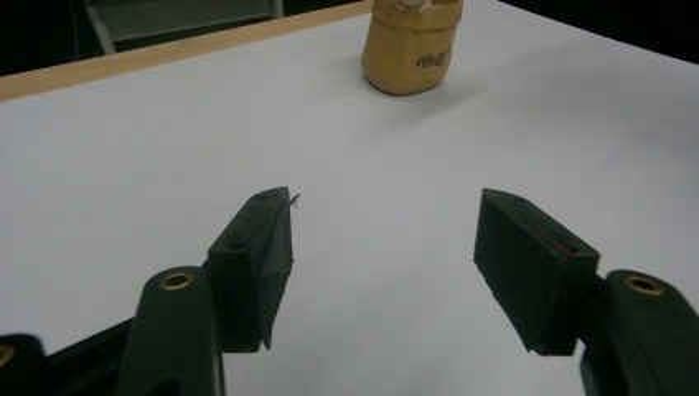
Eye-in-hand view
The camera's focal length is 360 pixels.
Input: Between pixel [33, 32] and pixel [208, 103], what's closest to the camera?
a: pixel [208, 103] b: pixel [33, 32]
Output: a
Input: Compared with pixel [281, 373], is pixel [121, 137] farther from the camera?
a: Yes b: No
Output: a
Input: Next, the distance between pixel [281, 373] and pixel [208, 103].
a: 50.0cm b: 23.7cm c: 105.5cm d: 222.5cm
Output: b
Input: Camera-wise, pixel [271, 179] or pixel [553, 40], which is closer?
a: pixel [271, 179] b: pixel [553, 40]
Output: a
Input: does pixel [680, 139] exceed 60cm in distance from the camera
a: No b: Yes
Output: a
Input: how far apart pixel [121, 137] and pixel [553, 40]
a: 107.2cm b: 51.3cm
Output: b
